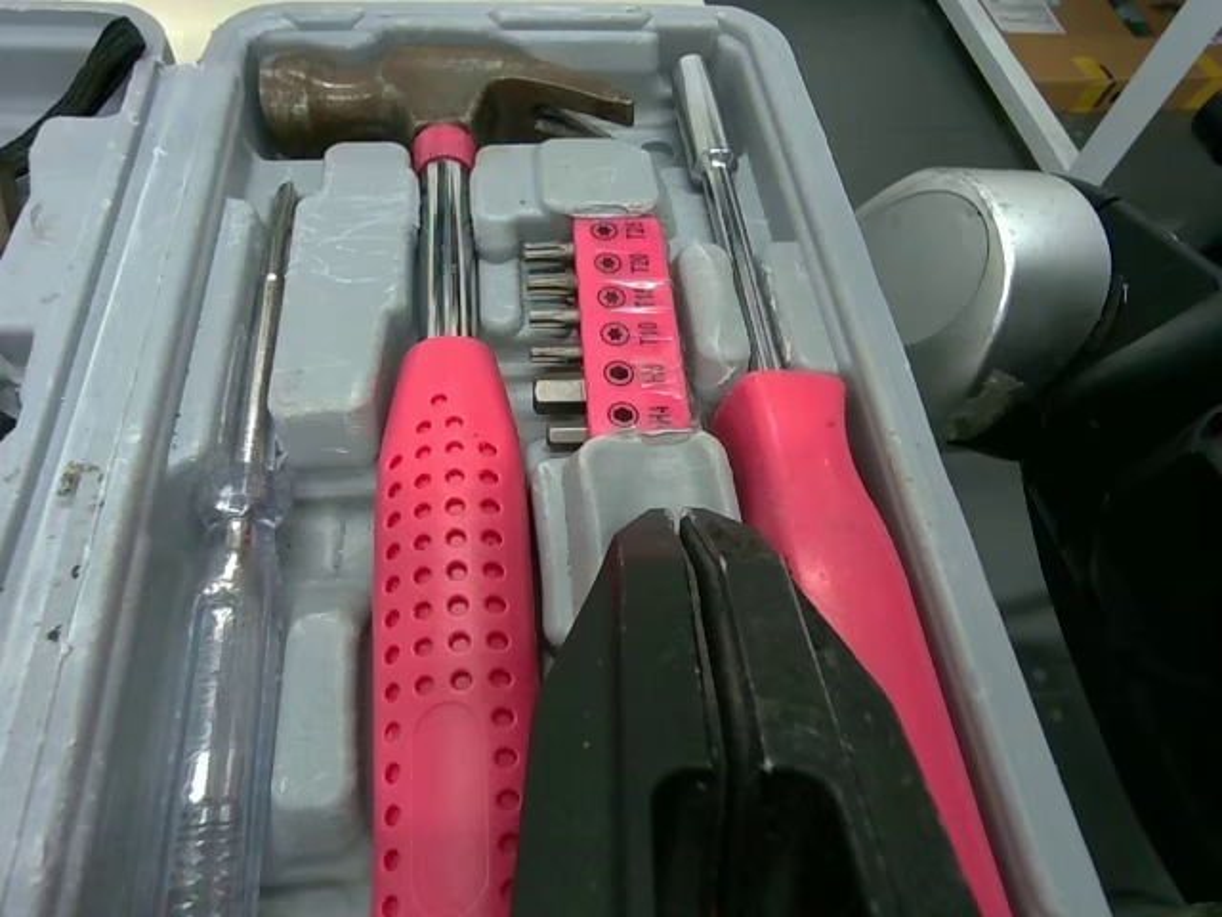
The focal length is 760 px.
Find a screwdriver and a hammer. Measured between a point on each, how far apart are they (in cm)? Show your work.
Screwdriver: at (778, 425), depth ≈ 11.1 cm
Hammer: at (455, 660), depth ≈ 9.2 cm
Difference in the image plane ≈ 5.2 cm
Depth difference = 11.1 - 9.2 = 1.9 cm
Straight-line distance = √(difference in the image plane² + depth difference²) = √(5.2² + 1.9²) = 5.5 cm
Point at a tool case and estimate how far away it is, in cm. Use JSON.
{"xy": [128, 262], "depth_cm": 11.3}
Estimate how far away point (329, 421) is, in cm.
11.0
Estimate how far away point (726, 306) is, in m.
0.127
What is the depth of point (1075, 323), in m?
0.229
